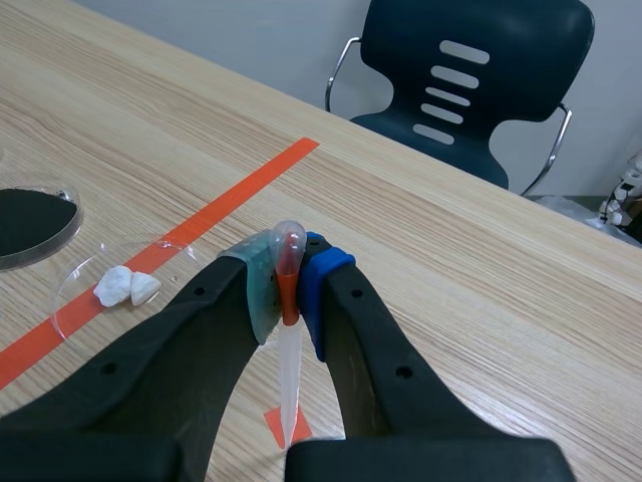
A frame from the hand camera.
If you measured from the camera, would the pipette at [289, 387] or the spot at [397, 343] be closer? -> The spot at [397, 343].
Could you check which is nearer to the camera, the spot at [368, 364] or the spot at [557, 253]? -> The spot at [368, 364].
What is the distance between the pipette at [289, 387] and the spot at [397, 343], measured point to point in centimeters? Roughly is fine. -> 9 cm.
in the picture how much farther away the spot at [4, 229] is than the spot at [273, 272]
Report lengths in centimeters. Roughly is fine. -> 15 cm.
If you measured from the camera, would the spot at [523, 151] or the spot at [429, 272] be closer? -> The spot at [429, 272].
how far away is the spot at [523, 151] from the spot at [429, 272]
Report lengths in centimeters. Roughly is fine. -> 115 cm.
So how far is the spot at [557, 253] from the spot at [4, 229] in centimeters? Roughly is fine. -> 42 cm.
